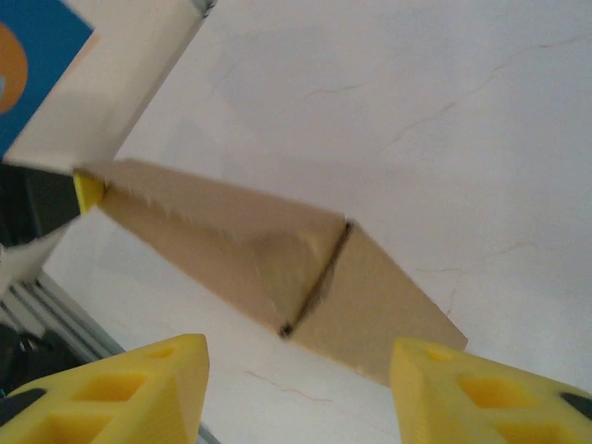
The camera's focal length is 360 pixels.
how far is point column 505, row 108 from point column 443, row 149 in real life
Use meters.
0.066

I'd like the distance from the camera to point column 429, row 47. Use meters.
0.423

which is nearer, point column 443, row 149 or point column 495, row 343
point column 495, row 343

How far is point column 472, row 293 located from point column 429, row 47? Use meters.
0.295

